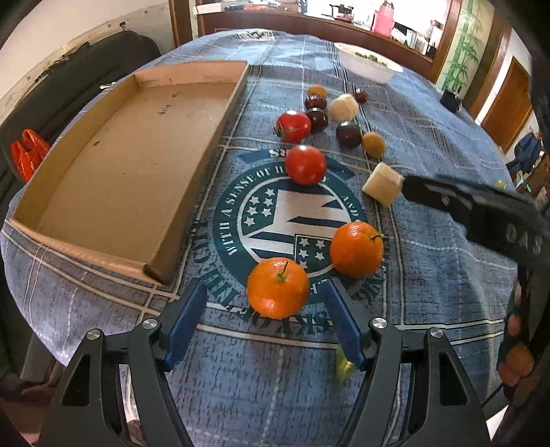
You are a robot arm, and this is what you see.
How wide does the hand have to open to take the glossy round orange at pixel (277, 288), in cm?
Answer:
3.4 centimeters
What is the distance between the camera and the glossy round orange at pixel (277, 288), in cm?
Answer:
10.1 centimeters
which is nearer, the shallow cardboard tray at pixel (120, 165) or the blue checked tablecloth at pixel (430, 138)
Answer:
The shallow cardboard tray
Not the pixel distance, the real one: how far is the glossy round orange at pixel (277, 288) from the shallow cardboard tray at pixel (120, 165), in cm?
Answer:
18.9 centimeters
